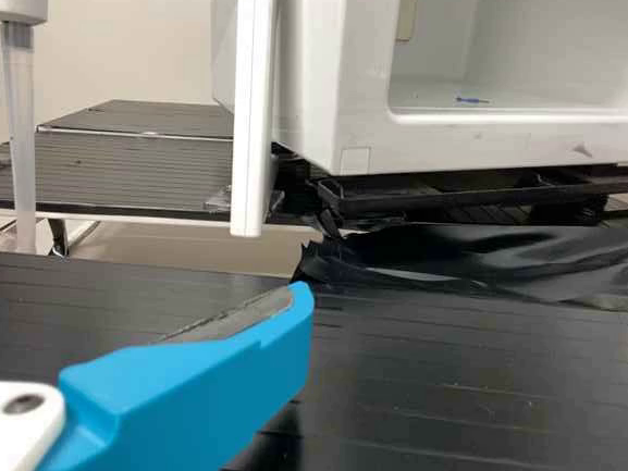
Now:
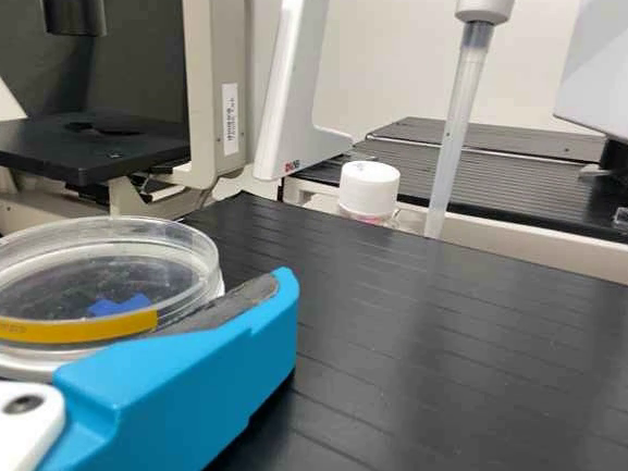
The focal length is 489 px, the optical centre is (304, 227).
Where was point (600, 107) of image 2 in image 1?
[223, 93]
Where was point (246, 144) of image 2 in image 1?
out of view
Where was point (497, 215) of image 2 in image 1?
[116, 211]
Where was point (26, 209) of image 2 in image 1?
out of view
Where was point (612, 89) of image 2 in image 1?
[225, 77]
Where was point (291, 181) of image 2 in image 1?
out of view
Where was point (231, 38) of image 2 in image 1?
out of view
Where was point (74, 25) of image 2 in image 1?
out of view
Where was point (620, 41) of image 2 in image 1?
[224, 32]
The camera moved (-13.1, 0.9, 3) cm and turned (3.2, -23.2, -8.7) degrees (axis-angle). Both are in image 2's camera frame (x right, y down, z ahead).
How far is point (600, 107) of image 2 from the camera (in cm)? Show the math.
Same point in image 1: (223, 93)
Lens distortion: small
Corrected for the turn = (223, 93) rotated by (-3.2, 23.2, 8.7) degrees = (443, 124)
Shift in x = 443 - 600 = -157 px
Pixels from centre = 443 - 304 = 139 px
Depth = (focal length * move right - pixels from centre * move ahead) / shift = (489 * (-13.1) - 139 * 3) / (-157) = (-6405.9 - 417) / (-157) = -6822.9 / (-157) = 43.5 cm
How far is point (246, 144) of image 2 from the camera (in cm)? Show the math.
Same point in image 1: out of view, so can't triangulate
Depth by eye ~ 41.2 cm
